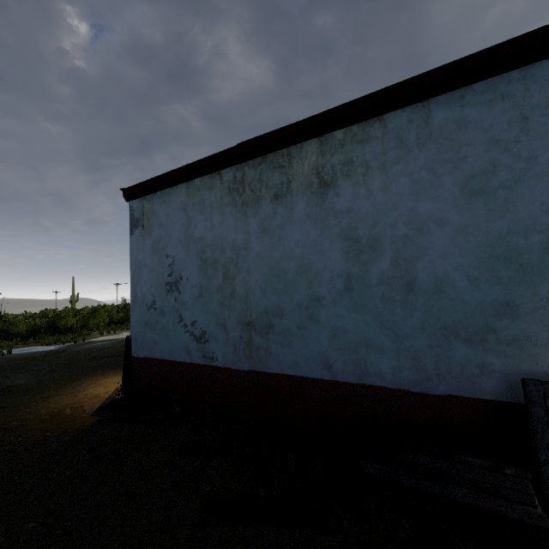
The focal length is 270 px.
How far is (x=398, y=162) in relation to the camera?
3.14 m

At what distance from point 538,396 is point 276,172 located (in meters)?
3.70

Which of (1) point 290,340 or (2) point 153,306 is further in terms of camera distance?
(2) point 153,306

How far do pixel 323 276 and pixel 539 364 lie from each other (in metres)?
2.21

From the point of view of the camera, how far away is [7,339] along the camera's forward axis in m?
21.1

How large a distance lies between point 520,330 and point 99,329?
30649mm

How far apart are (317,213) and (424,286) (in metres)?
1.55

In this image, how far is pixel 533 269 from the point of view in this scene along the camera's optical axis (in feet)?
8.30

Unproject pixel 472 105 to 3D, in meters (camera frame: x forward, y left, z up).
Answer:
(2.81, -2.02, 1.72)

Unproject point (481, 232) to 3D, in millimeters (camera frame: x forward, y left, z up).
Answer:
(2736, -2065, 415)

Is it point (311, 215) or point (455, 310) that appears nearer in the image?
point (455, 310)

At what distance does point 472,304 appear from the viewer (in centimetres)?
276

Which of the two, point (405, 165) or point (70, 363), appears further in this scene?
point (70, 363)

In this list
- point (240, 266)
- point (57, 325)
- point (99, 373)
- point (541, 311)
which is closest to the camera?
point (541, 311)

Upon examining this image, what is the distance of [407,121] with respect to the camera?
311cm

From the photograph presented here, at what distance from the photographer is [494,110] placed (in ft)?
8.91

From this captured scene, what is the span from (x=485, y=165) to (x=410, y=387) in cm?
241

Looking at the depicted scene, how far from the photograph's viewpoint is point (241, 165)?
4.28 m

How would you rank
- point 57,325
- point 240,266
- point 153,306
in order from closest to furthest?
1. point 240,266
2. point 153,306
3. point 57,325

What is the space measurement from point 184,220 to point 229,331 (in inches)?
85.0

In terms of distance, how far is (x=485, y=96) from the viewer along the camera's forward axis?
276 cm

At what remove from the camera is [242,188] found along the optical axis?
4258mm

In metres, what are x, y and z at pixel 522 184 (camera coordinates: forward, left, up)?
(2.59, -2.34, 0.85)
